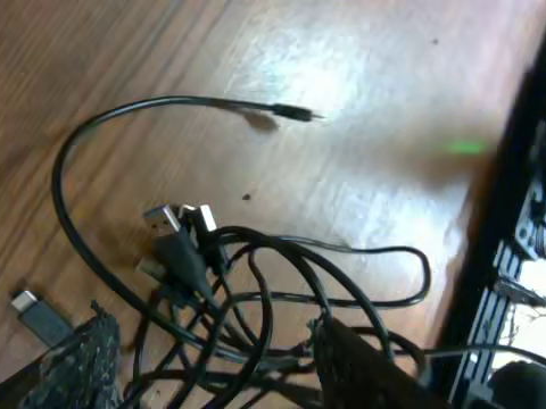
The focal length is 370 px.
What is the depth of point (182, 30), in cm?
18.3
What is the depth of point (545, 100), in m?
0.362
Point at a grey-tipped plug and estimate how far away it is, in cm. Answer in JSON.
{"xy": [36, 312], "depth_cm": 15.8}
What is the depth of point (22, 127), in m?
0.151
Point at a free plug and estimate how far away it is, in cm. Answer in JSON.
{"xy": [298, 113], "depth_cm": 21.8}
